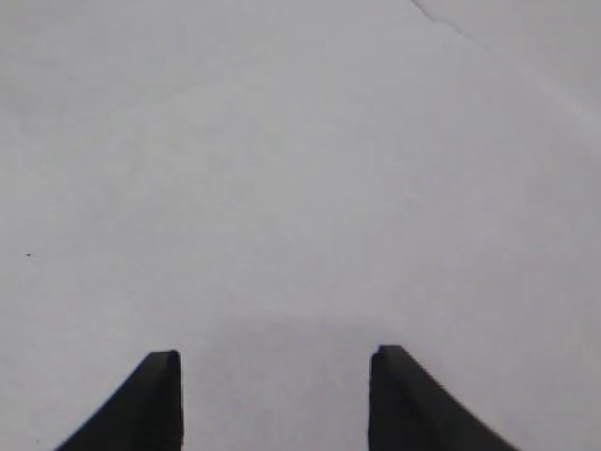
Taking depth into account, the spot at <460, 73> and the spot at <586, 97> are 6.8 centimetres apart.
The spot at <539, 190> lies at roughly 30.3 centimetres from the camera.
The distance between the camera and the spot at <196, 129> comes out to 30.8 centimetres.
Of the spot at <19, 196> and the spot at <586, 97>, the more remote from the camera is the spot at <586, 97>.
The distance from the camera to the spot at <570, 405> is 22.9 centimetres.
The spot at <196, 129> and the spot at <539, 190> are 17.1 centimetres apart.
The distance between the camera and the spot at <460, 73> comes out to 36.3 centimetres.
